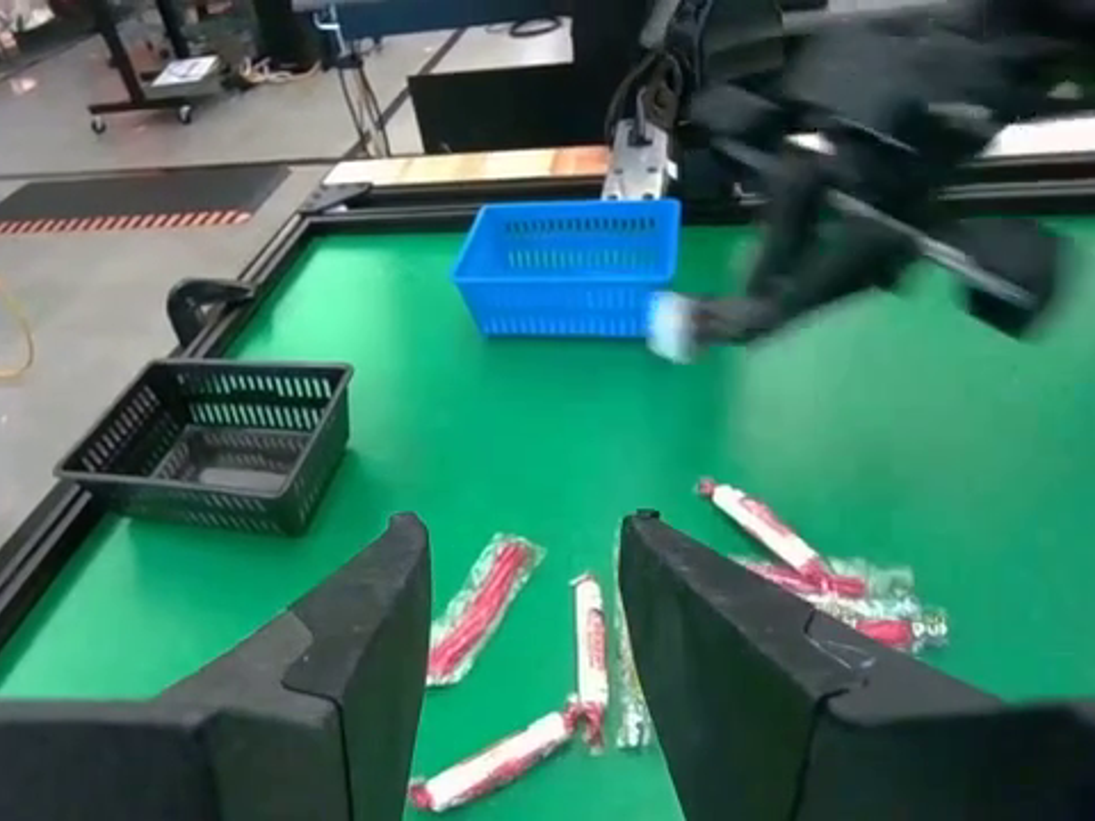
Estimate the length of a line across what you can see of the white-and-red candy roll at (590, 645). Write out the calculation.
Real size ~ 8.1 cm
Endpoints: (590, 575), (590, 746)
Apparent size = 746 - 575 = 171 px
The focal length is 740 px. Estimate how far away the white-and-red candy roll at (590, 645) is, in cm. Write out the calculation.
Depth = focal length * real size / apparent size = 740 * 8.1 / 171 = 35.1 cm
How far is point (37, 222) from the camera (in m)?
3.267
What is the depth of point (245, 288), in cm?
61.7
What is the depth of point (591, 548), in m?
0.389
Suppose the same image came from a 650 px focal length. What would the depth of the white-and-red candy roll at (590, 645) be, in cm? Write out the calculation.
Depth = focal length * real size / apparent size = 650 * 8.1 / 171 = 30.8 cm
